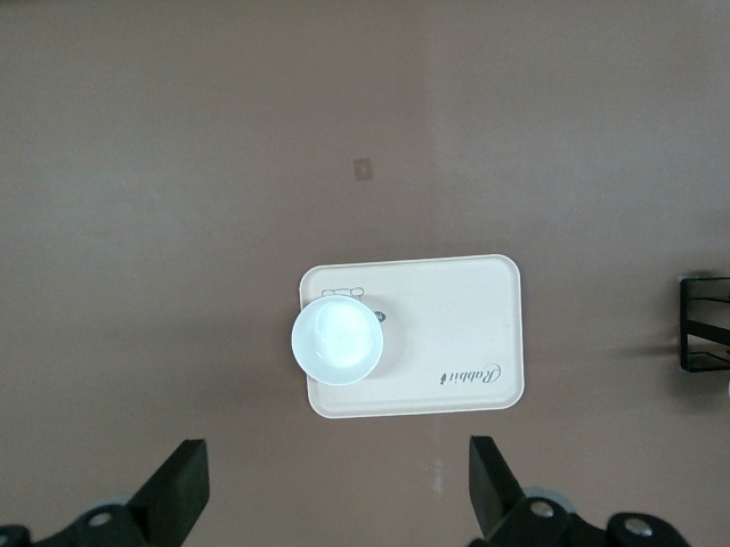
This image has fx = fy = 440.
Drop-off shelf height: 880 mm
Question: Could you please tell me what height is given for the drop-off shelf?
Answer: 880 mm

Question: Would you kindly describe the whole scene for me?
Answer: A round white bowl sits over the left side of a white rectangular tray with rounded corners and the word "Rabbit" printed on it, on a plain brownish-grey surface. Part of a black frame-like object shows at the right edge, and two dark gripper fingers reach in from the bottom.

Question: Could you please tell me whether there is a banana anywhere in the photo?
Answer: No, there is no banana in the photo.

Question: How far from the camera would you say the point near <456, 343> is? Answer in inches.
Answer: 24.6 inches

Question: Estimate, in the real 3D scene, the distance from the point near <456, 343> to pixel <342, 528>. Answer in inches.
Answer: 12.8 inches

